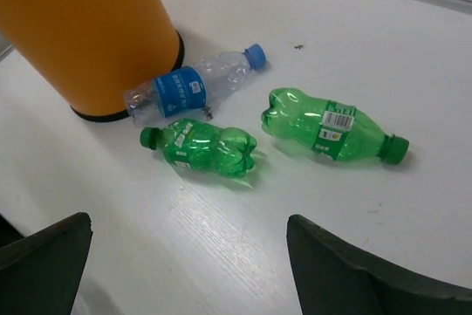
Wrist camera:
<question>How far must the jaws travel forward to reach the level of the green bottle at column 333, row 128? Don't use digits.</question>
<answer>twenty centimetres</answer>
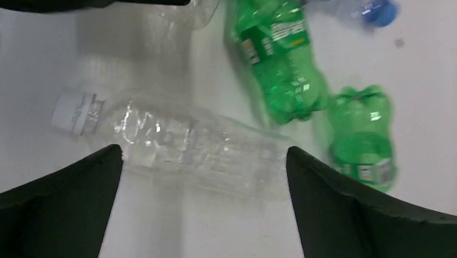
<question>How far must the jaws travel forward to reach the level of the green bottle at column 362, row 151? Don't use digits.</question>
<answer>nine centimetres</answer>
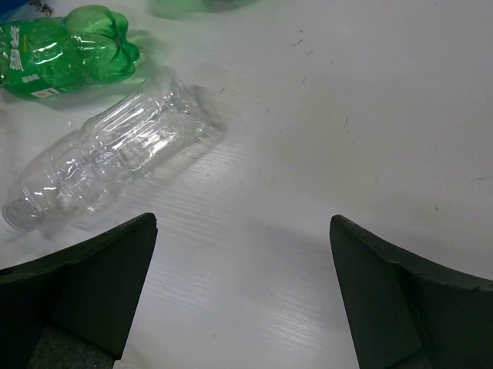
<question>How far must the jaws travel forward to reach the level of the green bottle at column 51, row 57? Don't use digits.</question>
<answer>fifteen centimetres</answer>
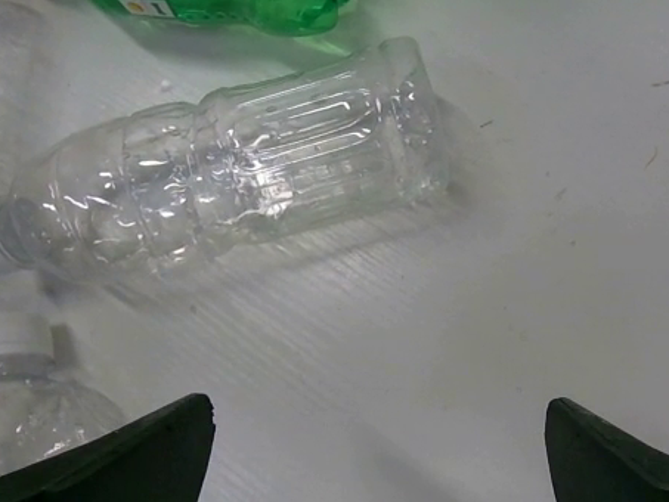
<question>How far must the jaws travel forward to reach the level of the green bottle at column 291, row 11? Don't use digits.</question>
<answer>seventeen centimetres</answer>
